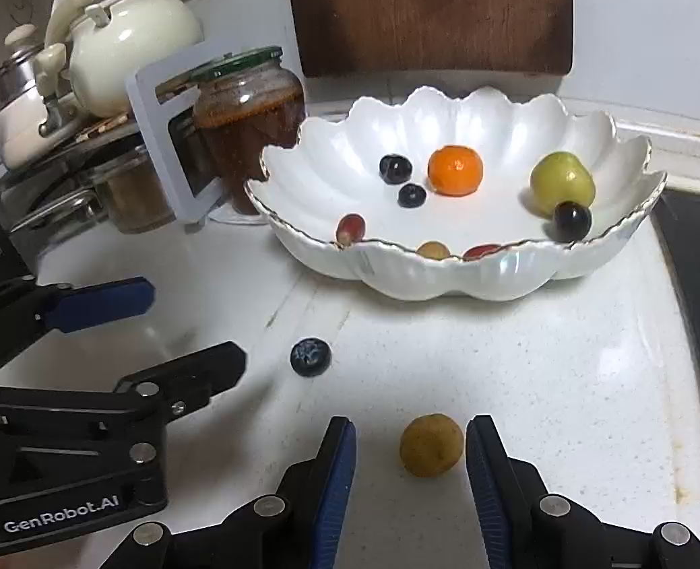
| sensor-to-spot at (540, 116) distance | 32.9 cm |
| closer to camera (the spot at (123, 330) vs the spot at (85, 135)) | the spot at (123, 330) |
| farther object (the spot at (618, 264) | the spot at (469, 291)) | the spot at (618, 264) |
| depth of the spot at (258, 429) | 20.0 cm |
| d(the spot at (469, 291), the spot at (85, 135)) | 39.8 cm |
| depth to the spot at (498, 404) | 18.1 cm |
